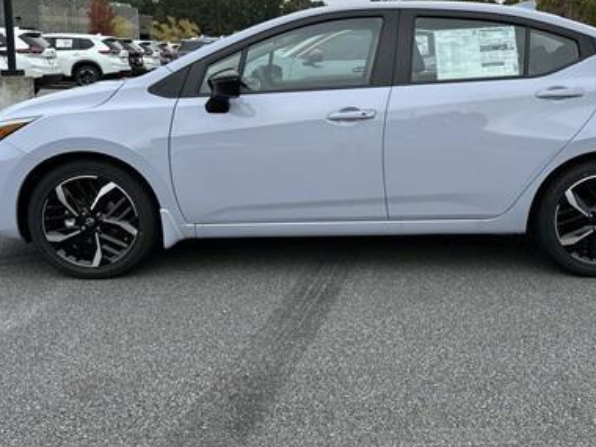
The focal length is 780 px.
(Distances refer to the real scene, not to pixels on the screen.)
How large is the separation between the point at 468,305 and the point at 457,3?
1.83m

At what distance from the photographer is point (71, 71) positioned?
914 inches

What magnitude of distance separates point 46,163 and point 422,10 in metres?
2.39

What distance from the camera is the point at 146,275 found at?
15.9 feet

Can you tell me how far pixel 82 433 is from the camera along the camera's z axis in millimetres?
3001

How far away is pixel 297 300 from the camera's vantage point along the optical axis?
433 centimetres

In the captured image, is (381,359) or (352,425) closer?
(352,425)

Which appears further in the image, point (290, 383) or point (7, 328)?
point (7, 328)

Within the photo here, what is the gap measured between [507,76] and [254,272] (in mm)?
1920

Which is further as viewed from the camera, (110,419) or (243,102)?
(243,102)

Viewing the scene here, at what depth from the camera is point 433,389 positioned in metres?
3.21

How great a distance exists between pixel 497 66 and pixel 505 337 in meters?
1.67

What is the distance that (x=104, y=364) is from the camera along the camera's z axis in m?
3.59

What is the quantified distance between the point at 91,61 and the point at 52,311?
20.1 meters

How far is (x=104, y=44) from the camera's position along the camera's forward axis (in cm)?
2346

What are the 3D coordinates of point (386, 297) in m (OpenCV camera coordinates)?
(0.49, 0.41, 4.33)

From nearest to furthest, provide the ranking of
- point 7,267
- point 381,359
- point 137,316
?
point 381,359, point 137,316, point 7,267

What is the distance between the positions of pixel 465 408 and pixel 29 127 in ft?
9.85

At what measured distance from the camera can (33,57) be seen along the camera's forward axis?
1834cm

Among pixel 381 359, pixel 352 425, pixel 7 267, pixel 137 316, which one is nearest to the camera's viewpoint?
pixel 352 425

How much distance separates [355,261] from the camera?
502 cm

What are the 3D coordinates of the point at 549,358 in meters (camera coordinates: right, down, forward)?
(1.13, 0.60, 3.45)

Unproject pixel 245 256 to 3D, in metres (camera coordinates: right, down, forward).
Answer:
(-0.34, 0.21, 5.18)
